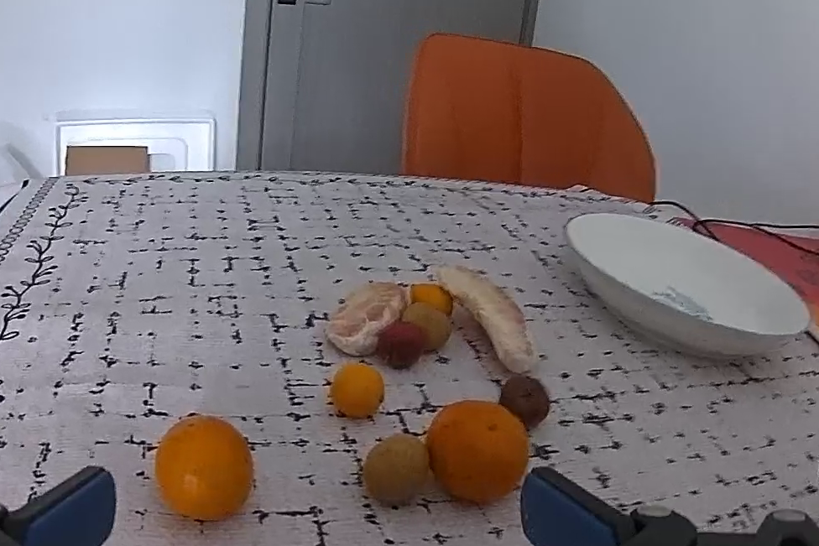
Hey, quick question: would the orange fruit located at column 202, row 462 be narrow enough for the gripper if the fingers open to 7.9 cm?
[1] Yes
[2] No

1

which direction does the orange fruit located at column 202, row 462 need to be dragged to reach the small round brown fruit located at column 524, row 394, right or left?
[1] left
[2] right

2

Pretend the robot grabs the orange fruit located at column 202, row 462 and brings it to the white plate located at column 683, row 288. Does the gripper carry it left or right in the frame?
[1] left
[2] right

2

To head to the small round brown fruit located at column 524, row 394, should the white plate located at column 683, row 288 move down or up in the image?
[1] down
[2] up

1

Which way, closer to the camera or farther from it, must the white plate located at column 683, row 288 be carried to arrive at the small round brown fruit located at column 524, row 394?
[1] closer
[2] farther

1

